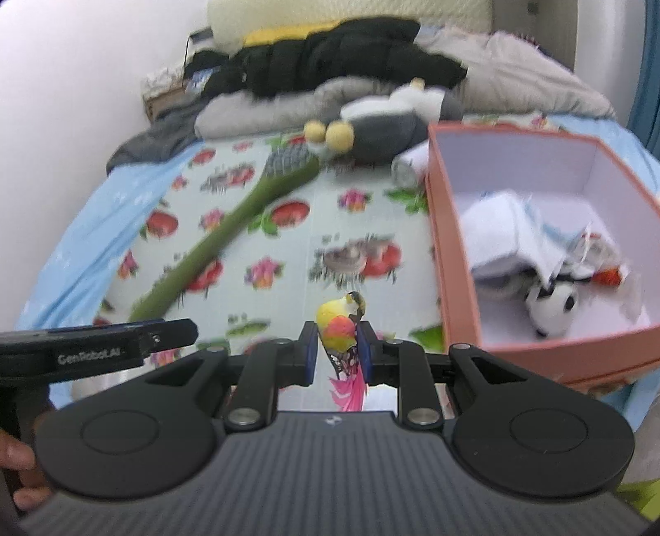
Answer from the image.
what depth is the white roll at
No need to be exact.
Around 0.46 metres.
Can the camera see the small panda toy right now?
Yes.
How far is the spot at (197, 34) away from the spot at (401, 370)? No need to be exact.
Around 2.35 metres.
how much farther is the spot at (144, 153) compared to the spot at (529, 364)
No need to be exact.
Around 0.60 metres.
